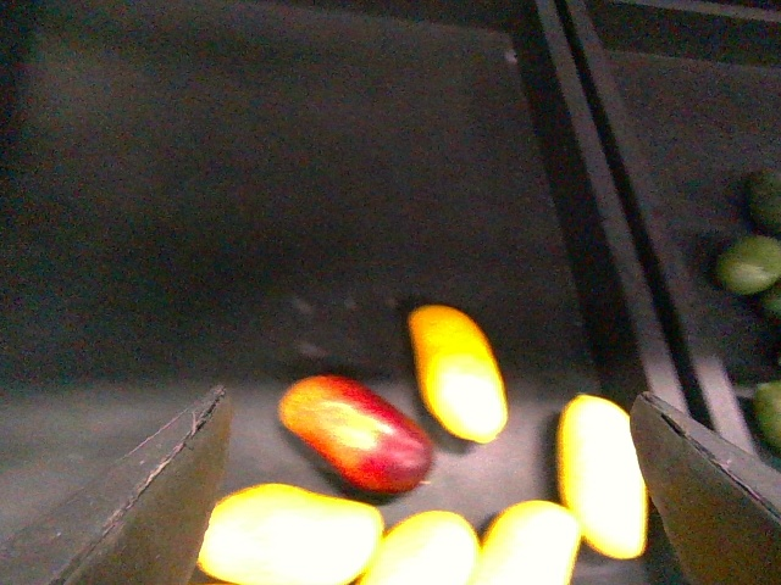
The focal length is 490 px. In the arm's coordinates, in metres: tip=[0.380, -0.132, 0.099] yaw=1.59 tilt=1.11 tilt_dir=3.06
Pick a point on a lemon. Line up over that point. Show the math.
Lemon: pixel (521, 560)
Spot straight below the gripper: (307, 552)
Gap right in the picture ~ 0.135 m
Gap up in the picture ~ -0.006 m
Picture right, in the arm's axes = (cos(yaw), sin(yaw)) = (cos(1.59), sin(1.59)) = (-0.019, 1.000)
Picture up, in the arm's axes = (-sin(yaw), cos(yaw)) = (-1.000, -0.019)
Move = gap right * picture right + gap up * picture up = 0.135 * (-0.019, 1.000) + (-0.006) * (-1.000, -0.019) = (0.003, 0.135) m
Goal = tip + move = (0.380, -0.132) + (0.003, 0.135) = (0.383, 0.003) m
Distance to move = sqrt(0.003**2 + 0.135**2) = 0.135 m
Already lined up (within 0.02 m)? 0.135 >= 0.02, so no
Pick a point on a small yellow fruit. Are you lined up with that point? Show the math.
Small yellow fruit: pixel (424, 561)
Spot straight below the gripper: (307, 552)
Gap right in the picture ~ 0.067 m
Gap up in the picture ~ -0.008 m
Picture right, in the arm's axes = (cos(yaw), sin(yaw)) = (cos(1.59), sin(1.59)) = (-0.019, 1.000)
Picture up, in the arm's axes = (-sin(yaw), cos(yaw)) = (-1.000, -0.019)
Move = gap right * picture right + gap up * picture up = 0.067 * (-0.019, 1.000) + (-0.008) * (-1.000, -0.019) = (0.007, 0.067) m
Goal = tip + move = (0.380, -0.132) + (0.007, 0.067) = (0.387, -0.065) m
Distance to move = sqrt(0.007**2 + 0.067**2) = 0.067 m
Lined up (within 0.02 m)? 0.067 >= 0.02, so no
